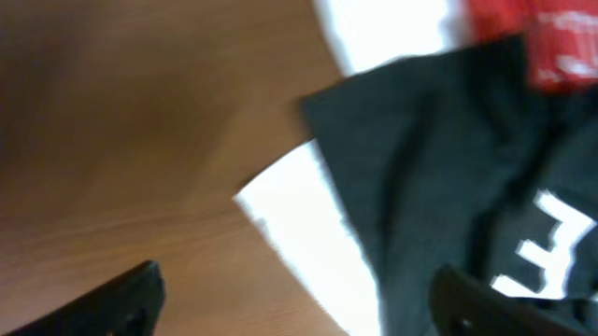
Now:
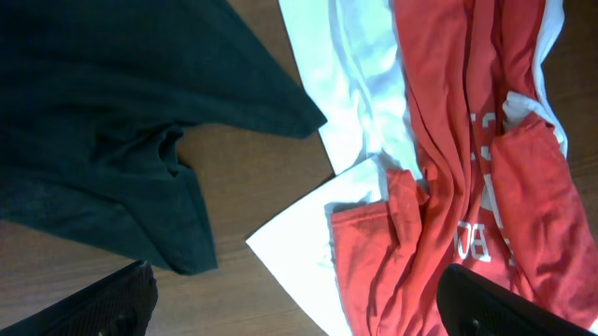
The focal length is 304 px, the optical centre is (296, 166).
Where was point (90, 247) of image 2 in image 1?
out of view
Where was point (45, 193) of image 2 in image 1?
out of view
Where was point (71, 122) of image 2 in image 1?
out of view
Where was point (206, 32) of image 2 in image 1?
out of view
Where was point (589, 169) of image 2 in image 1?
out of view
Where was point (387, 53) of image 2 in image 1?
out of view
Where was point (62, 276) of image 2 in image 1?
out of view
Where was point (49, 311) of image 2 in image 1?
on the gripper
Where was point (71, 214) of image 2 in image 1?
out of view
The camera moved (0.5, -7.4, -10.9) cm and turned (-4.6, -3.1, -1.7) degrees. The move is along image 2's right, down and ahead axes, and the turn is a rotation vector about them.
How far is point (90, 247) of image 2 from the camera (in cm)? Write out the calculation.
In image 1: out of view, so can't triangulate
Depth by eye ≈ 34.8 cm
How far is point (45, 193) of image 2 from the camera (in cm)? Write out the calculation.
In image 1: out of view, so can't triangulate
Depth by eye ≈ 34.8 cm
